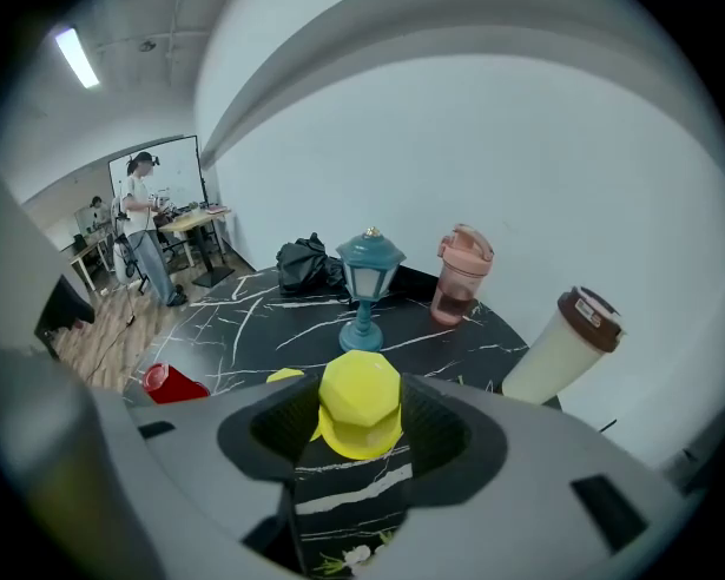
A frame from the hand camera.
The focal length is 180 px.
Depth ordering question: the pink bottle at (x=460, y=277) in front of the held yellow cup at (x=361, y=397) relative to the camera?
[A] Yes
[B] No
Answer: B
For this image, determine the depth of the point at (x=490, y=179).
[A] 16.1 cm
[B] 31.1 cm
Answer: B
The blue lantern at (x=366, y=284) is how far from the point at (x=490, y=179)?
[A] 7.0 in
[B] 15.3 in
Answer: B
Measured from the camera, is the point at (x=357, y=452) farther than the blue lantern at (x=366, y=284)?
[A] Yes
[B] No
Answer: B
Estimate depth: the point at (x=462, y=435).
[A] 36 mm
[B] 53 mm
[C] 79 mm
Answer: B
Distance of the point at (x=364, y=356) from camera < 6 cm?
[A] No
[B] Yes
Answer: A
